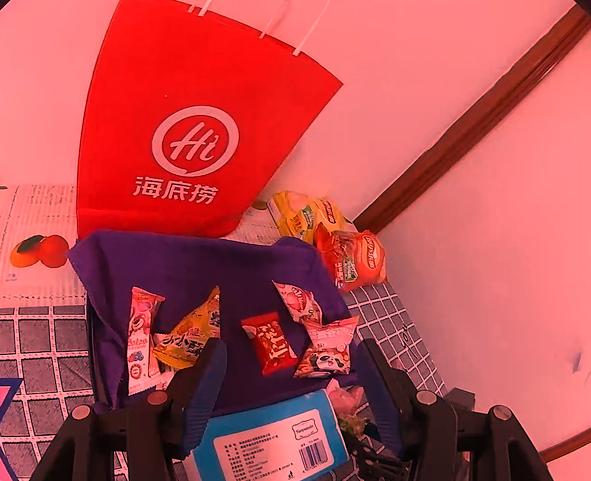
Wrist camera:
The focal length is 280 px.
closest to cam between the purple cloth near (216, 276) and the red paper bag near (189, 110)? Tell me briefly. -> I'd say the red paper bag.
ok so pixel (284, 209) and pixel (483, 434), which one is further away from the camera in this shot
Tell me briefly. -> Pixel (284, 209) is further away.
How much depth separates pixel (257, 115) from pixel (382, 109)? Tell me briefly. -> 0.210 m.
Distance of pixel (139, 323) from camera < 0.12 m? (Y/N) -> N
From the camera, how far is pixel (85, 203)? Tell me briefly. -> 0.231 m from the camera.
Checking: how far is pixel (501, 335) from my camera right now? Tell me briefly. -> Its depth is about 0.502 m.
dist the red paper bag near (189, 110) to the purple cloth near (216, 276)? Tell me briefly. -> It comes to 0.206 m.
